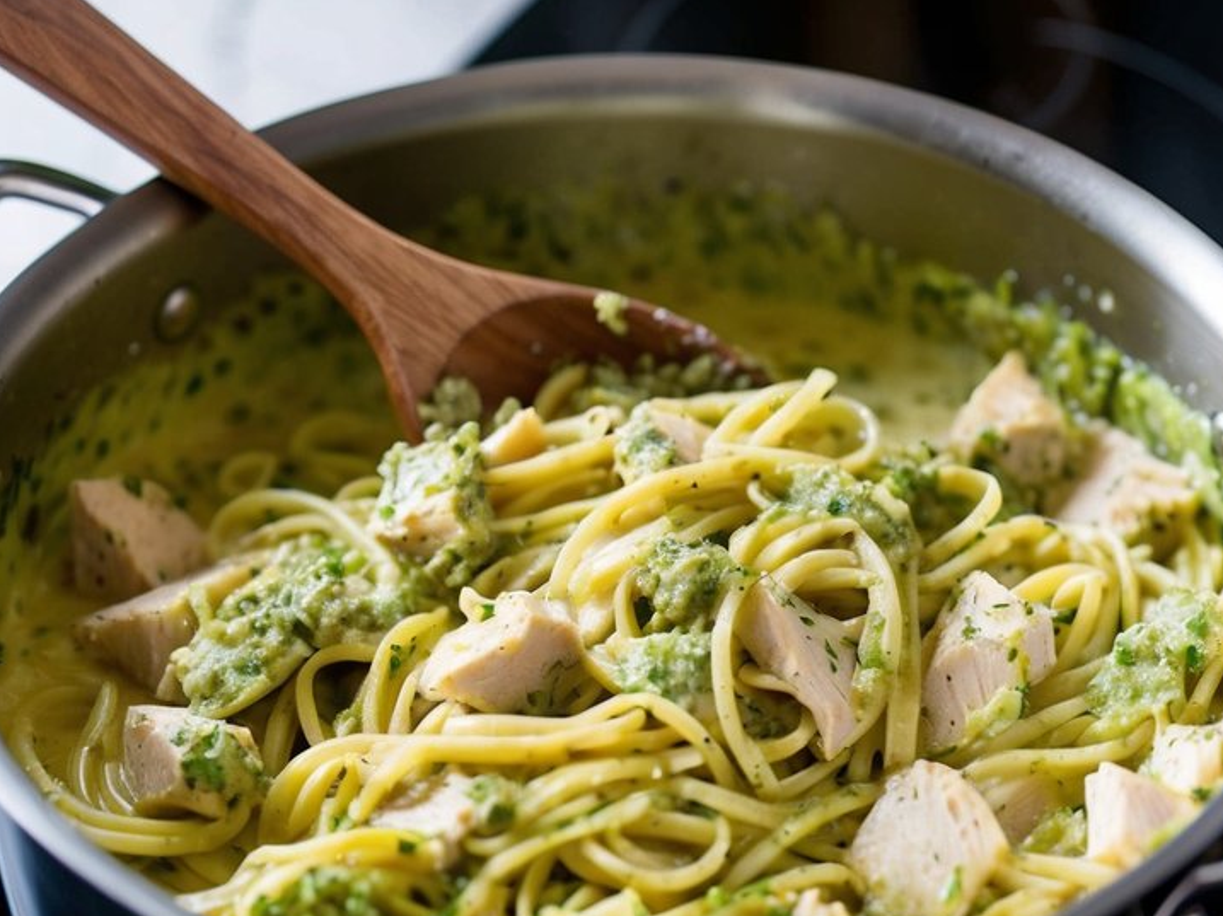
The z-distance from the camera to the chicken chunk @ (985, 660) is 81.1 centimetres.
The z-distance from the camera to pixel (437, 40) is 107.0 centimetres.
The z-distance from the camera to pixel (794, 415) is 87.1 centimetres.
The z-distance from the camera to pixel (280, 324) is 91.8 centimetres.
The z-distance from the camera to pixel (978, 645) is 81.2 centimetres.
The vector from the chicken chunk @ (985, 660) to pixel (437, 40) has a length of 33.7 centimetres.
The vector from pixel (794, 415) to pixel (280, 324) has a length of 14.4 centimetres.
